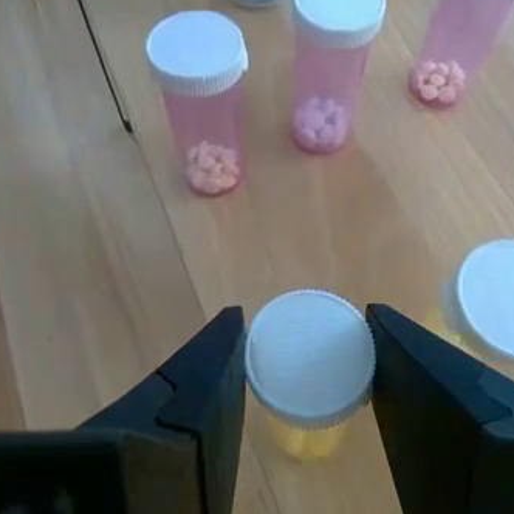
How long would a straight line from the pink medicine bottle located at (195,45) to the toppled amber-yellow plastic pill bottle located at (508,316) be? ~0.101 metres
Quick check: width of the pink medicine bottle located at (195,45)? ~0.023 metres
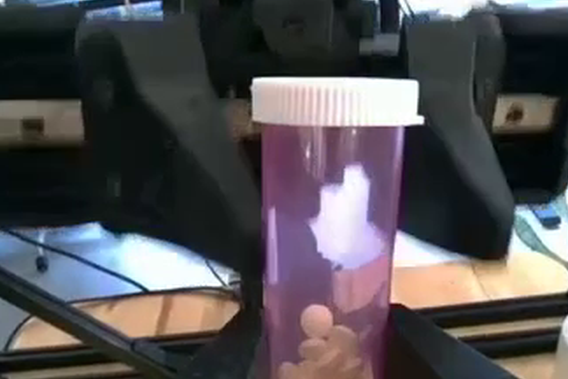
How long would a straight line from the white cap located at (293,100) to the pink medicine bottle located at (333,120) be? ~0.006 metres
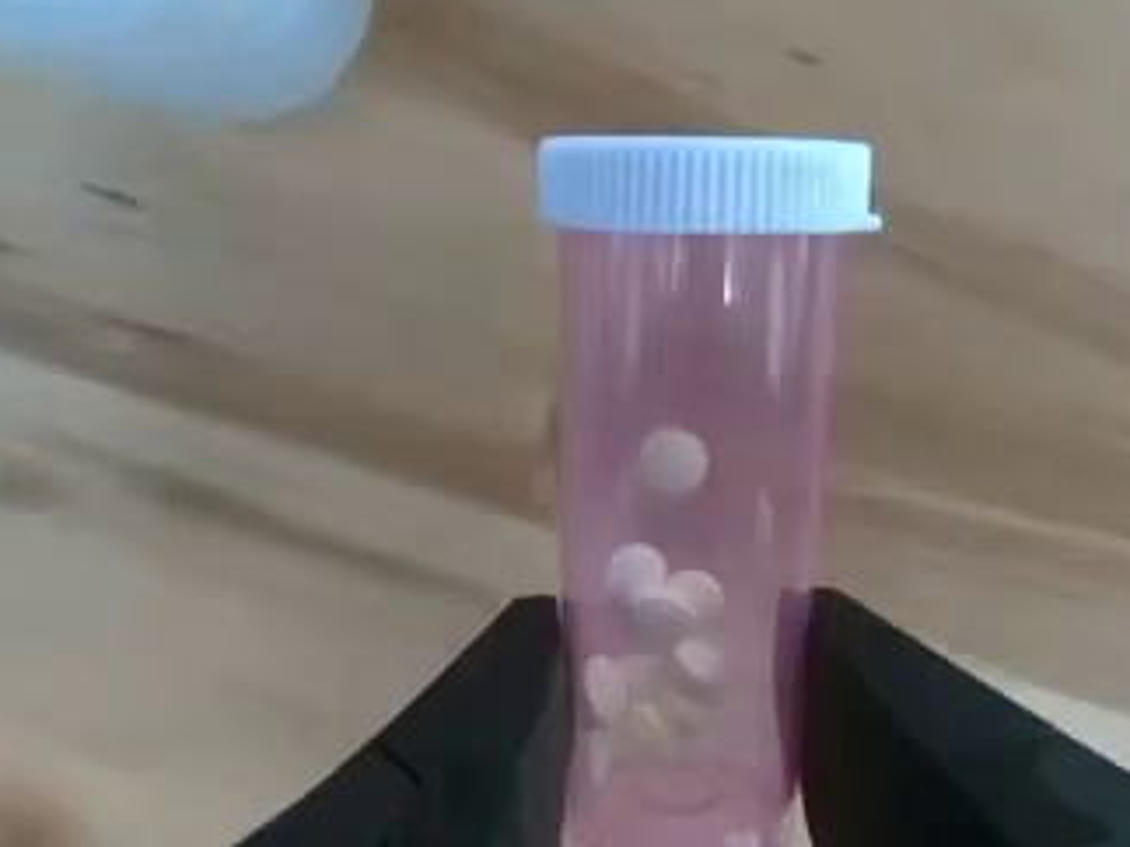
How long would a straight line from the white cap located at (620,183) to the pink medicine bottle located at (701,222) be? ~0.007 metres
